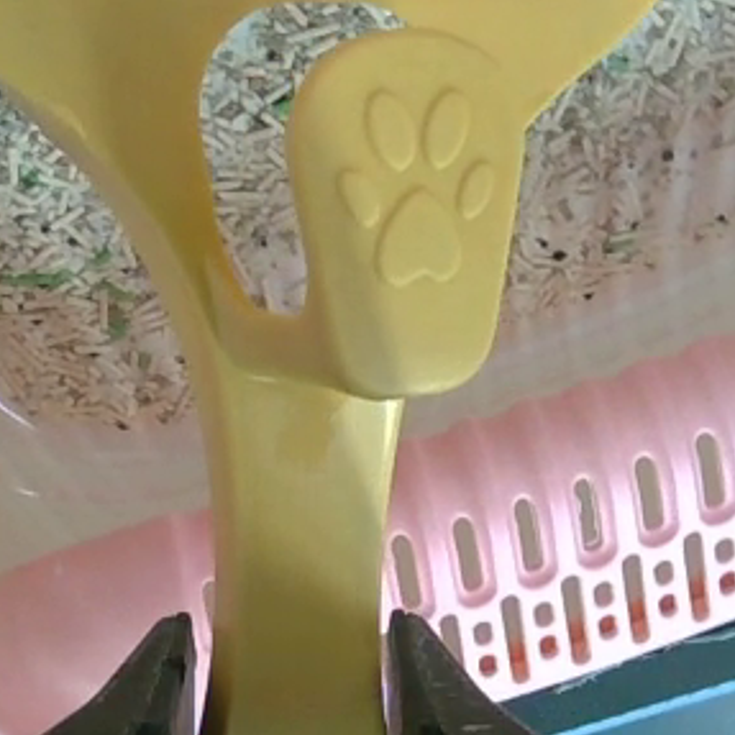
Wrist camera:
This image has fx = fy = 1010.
1. width of the paw-print handle at x=405, y=131? Roughly is fine. Tell me briefly.
The paw-print handle at x=405, y=131 is approximately 19 mm in width.
2. From the yellow scoop at x=93, y=3, how far is the paw-print handle at x=405, y=131? Roughly is fine. Answer in a sentence.
The actual distance between the yellow scoop at x=93, y=3 and the paw-print handle at x=405, y=131 is close to 28 mm.
3. Longest visible extent of the paw-print handle at x=405, y=131? Roughly is fine. Answer in a sentence.
Tip to tip, the paw-print handle at x=405, y=131 measures about 31 mm.
